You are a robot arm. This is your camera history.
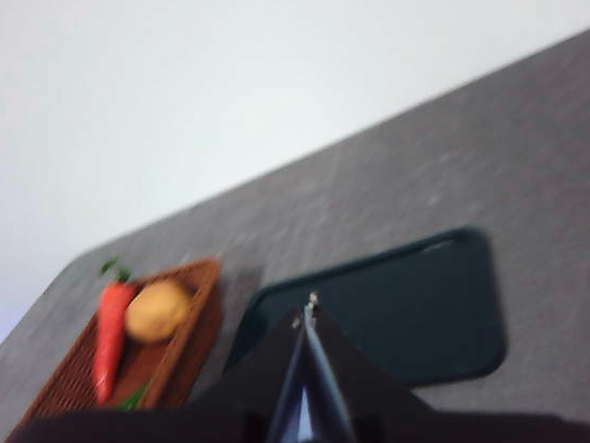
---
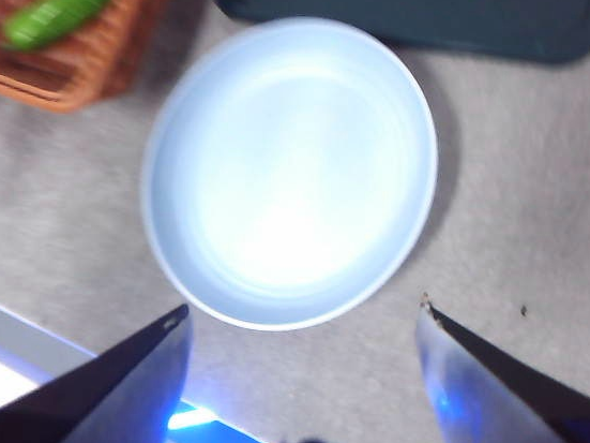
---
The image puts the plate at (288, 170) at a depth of 13.0 in.
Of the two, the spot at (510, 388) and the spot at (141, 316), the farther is the spot at (141, 316).
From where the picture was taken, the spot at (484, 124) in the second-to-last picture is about 23.3 in away.
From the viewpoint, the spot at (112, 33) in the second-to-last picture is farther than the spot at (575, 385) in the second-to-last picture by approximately 18.9 in.
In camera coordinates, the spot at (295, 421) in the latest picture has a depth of 11.8 in.
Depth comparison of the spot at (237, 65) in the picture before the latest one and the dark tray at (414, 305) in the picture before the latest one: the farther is the spot at (237, 65) in the picture before the latest one.
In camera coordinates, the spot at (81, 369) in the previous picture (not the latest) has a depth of 21.9 in.
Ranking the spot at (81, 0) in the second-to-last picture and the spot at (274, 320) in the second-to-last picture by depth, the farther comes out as the spot at (81, 0) in the second-to-last picture.
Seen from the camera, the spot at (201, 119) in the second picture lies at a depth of 14.3 in.
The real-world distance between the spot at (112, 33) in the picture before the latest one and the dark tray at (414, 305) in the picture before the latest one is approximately 25.6 in.
